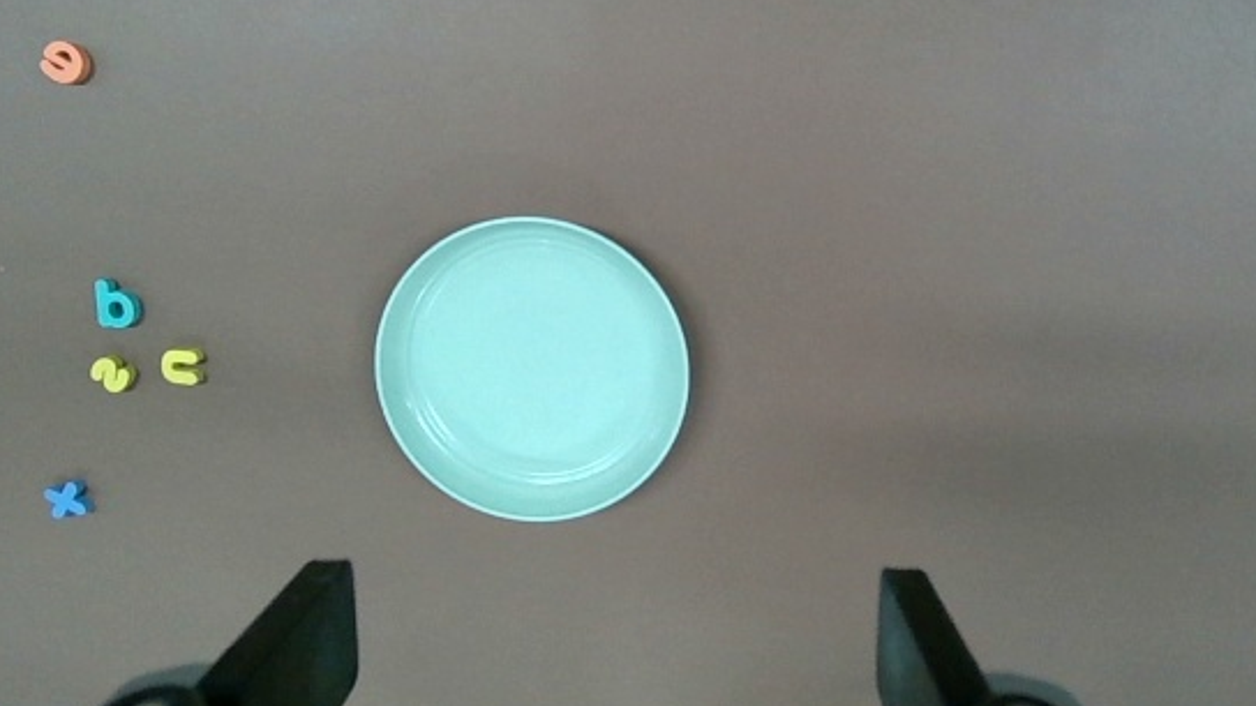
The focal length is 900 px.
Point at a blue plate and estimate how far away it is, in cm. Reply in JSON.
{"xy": [532, 356], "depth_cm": 57.9}
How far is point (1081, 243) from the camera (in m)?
0.558
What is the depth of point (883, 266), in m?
0.566
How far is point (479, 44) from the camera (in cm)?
55.1
